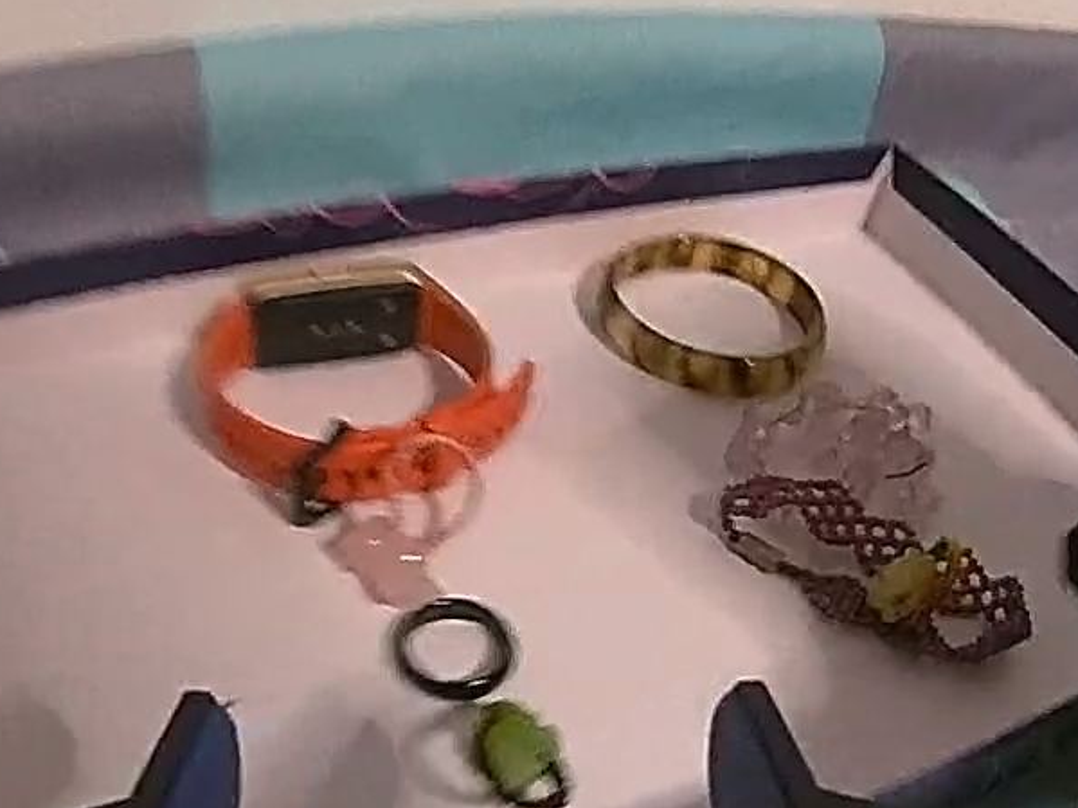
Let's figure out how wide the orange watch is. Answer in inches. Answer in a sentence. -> To fit around the orange watch, the fingers should spread 2.7 inches.
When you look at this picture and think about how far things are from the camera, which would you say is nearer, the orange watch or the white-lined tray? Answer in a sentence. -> Of the orange watch and the white-lined tray, nearest the camera position is the white-lined tray.
